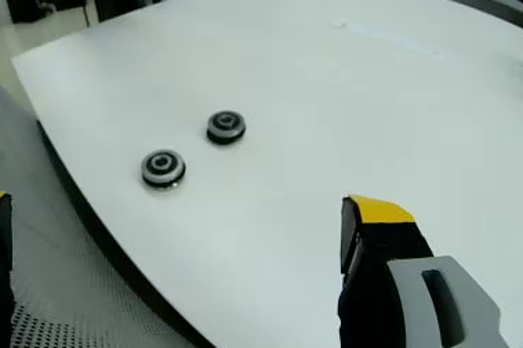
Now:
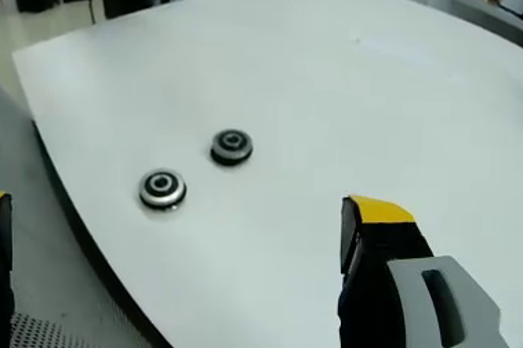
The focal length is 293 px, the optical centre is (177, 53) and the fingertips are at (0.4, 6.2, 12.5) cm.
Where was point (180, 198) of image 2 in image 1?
[180, 176]
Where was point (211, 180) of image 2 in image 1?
[208, 158]
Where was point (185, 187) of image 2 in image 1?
[184, 165]
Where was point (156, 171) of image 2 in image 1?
[157, 152]
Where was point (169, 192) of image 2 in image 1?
[169, 170]
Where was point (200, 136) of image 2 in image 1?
[196, 119]
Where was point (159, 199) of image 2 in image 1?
[160, 177]
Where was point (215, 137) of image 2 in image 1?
[210, 119]
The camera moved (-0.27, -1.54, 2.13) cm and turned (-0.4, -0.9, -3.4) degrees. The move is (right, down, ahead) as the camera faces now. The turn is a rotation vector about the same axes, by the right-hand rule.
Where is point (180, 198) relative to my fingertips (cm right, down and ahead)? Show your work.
In image 1: (180, 176)
Lens distortion: too large to triangulate
Depth ≈ 24.0 cm
Right of the camera ≈ 0.2 cm
Down from the camera ≈ 13.0 cm
From the fingertips = (right, down, depth) - fingertips = (0.2, 13.0, 24.0) - (0.4, 6.2, 12.5) = (-0.2, 6.8, 11.5) cm
Would closing now pinch that exact spot? no
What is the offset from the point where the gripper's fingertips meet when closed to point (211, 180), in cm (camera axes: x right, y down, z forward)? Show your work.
In image 1: (208, 158)
Lens distortion: too large to triangulate
Depth ≈ 27.3 cm
Right of the camera ≈ 3.4 cm
Down from the camera ≈ 12.7 cm
From the fingertips = (right, down, depth) - fingertips = (3.4, 12.7, 27.3) - (0.4, 6.2, 12.5) = (3.0, 6.5, 14.8) cm
Would closing now pinch that exact spot? no
